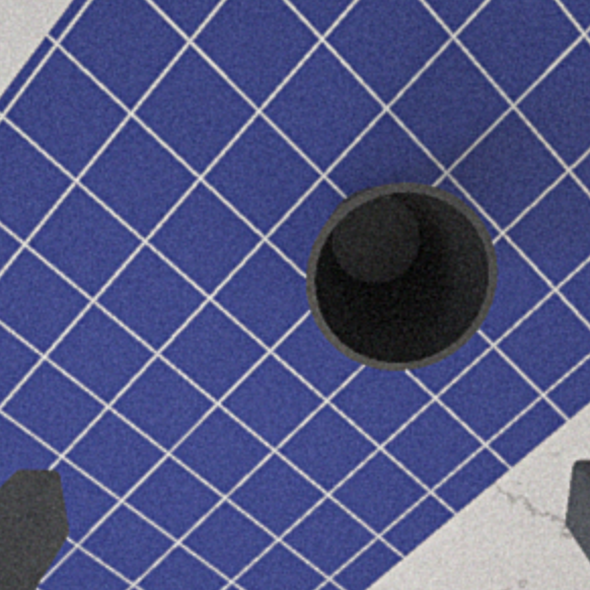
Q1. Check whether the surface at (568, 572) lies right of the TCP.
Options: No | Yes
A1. Yes

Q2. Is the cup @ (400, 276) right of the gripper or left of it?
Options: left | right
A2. right

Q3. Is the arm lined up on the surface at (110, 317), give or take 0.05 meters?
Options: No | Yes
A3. No

